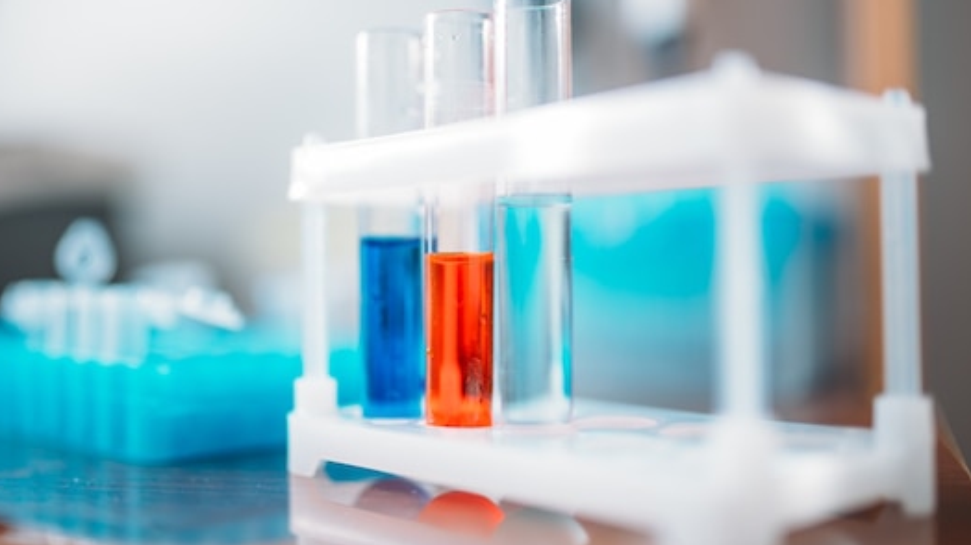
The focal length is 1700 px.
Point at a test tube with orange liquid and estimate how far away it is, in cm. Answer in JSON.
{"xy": [460, 228], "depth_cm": 52.9}
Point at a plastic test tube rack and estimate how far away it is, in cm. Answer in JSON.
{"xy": [617, 443], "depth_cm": 47.0}
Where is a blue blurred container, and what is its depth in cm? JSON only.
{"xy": [100, 395], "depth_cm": 58.8}
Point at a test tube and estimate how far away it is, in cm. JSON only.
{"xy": [534, 215], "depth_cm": 49.7}
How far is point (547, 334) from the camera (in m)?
0.496
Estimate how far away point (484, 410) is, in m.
0.511
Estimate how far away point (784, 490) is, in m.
0.427
